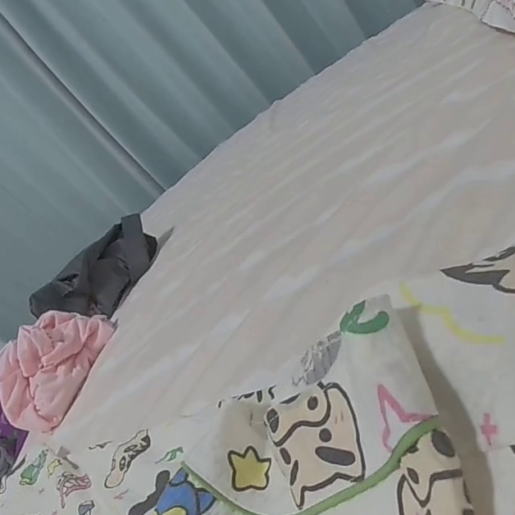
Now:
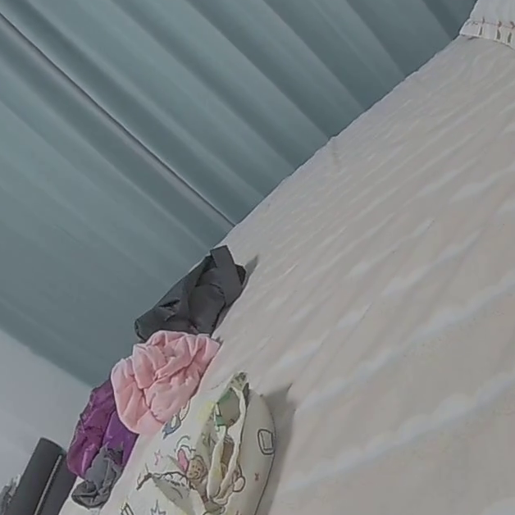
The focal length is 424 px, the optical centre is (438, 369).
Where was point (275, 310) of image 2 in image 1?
[168, 297]
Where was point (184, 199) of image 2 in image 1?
[118, 157]
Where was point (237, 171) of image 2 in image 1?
[181, 136]
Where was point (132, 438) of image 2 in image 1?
[21, 429]
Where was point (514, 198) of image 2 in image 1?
[439, 184]
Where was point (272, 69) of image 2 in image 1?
[222, 23]
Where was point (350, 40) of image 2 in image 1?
out of view
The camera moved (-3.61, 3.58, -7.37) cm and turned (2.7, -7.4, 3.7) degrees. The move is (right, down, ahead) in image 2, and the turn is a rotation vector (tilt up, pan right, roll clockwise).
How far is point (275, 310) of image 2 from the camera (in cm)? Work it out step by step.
Match in image 1: (168, 297)
Lens distortion: too large to triangulate
Estimated depth ~ 55.0 cm
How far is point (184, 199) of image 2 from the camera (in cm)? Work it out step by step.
Match in image 1: (118, 157)
Lens distortion: too large to triangulate
Estimated depth ~ 154.0 cm
